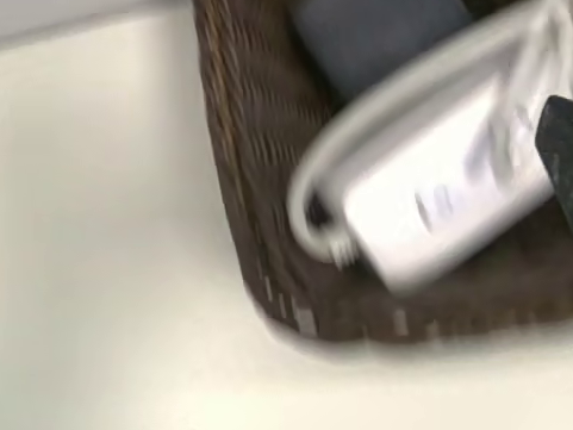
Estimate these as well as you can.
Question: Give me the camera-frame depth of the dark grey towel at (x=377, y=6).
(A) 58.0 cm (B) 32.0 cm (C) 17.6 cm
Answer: B

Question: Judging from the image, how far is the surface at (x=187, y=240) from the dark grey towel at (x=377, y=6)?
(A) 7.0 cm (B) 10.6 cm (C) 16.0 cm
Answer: C

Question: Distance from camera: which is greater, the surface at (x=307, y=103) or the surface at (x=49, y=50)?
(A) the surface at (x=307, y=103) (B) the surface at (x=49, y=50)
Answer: B

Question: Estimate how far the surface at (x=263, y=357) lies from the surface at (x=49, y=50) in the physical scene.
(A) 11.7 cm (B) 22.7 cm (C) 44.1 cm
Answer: B

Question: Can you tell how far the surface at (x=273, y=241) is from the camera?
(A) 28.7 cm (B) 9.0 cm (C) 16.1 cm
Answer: A

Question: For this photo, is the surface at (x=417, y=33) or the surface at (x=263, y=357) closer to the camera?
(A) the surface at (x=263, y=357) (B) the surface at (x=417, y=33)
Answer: B

